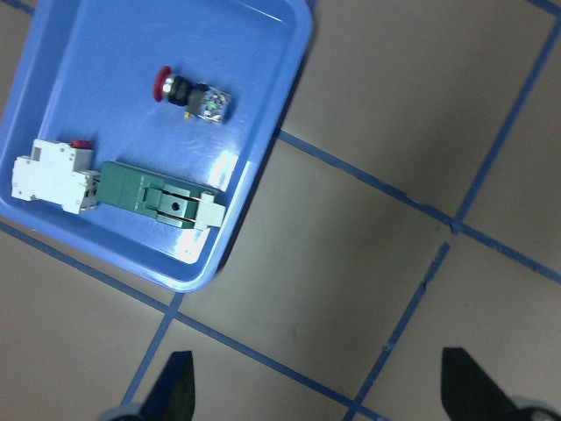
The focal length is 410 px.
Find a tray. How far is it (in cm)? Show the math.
Pixel: (94, 56)
Endpoints: (20, 63), (264, 154)
Size in the image = √((264 − 20)² + (154 − 63)²) = 260 px
True size ≈ 26.9 cm
Depth = focal length × true size ÷ size in the image = 410 × 26.9 ÷ 260 = 42.4 cm
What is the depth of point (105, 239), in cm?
45.0
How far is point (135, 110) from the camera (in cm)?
44.6
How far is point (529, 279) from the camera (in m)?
0.455
